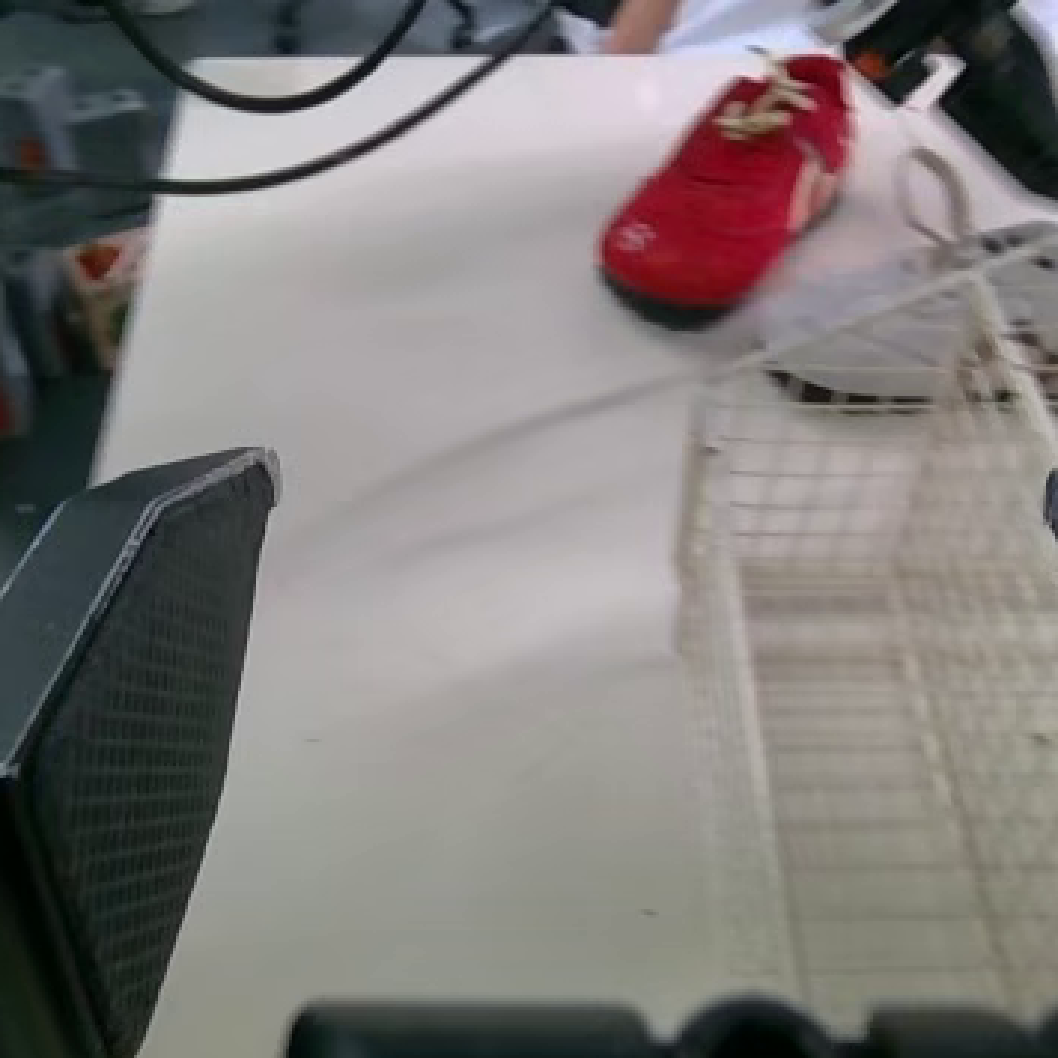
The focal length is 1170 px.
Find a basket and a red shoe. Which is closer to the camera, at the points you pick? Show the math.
Basket: at (928, 832), depth ≈ 31.2 cm
Red shoe: at (749, 183), depth ≈ 49.4 cm
Compare the depths: 31.2 < 49.4
Closer: basket
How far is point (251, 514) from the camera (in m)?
0.096
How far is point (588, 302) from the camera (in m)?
0.489
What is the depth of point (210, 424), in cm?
42.9
